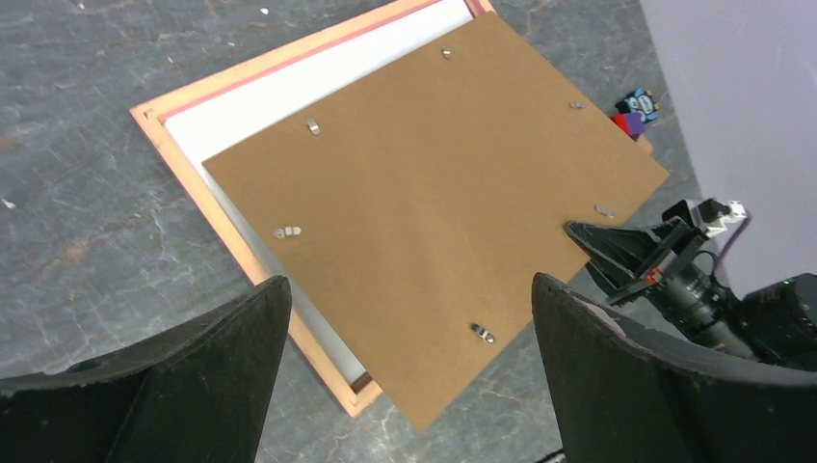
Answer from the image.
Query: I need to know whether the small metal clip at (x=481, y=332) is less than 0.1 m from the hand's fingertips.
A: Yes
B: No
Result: B: No
